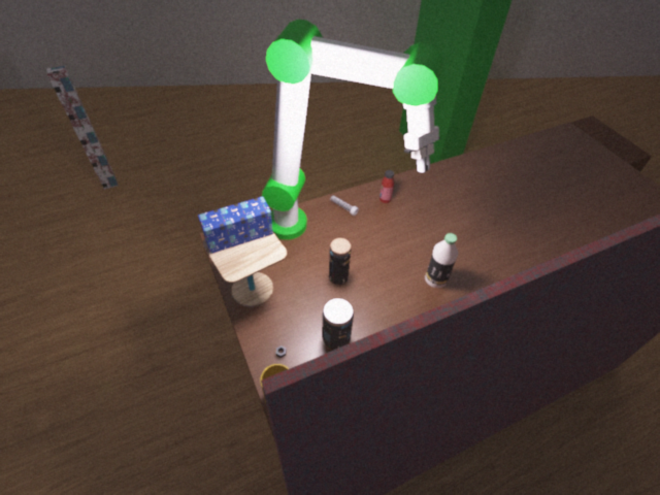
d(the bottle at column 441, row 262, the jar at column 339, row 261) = 0.29 meters
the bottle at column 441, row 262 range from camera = 1.23 meters
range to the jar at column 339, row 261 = 1.22 meters
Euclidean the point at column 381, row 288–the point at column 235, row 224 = 0.48 meters
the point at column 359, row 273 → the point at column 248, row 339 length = 0.39 meters
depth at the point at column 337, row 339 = 1.13 meters
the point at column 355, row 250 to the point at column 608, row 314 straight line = 0.72 meters
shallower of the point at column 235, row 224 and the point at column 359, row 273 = the point at column 235, row 224
